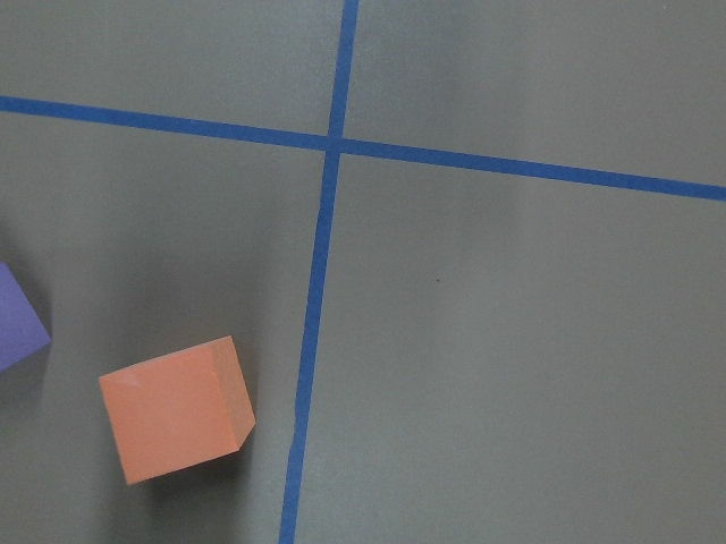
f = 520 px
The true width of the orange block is 7.9 cm.
